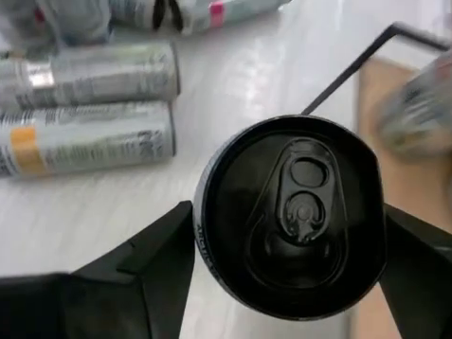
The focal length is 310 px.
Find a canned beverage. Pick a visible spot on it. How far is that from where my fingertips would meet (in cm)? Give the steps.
Where the fingertips would meet: pixel (281, 221), depth ~ 10.9 cm
Canned beverage: pixel (37, 143), depth ~ 24.0 cm
Forward = object depth - fingertip depth = 24.0 - 10.9 = 13.1 cm
Right of the fingertips ~ -17.9 cm
Down from the fingertips ~ -3.8 cm
Straight-line distance = sqrt(forward**2 + right**2 + down**2) = sqrt(13.1**2 + (-17.9)**2 + (-3.8)**2) = 22.5 cm
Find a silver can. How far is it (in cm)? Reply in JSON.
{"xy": [77, 16], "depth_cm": 25.6}
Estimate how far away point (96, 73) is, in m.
0.271
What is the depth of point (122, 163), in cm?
28.0
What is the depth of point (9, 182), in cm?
28.0
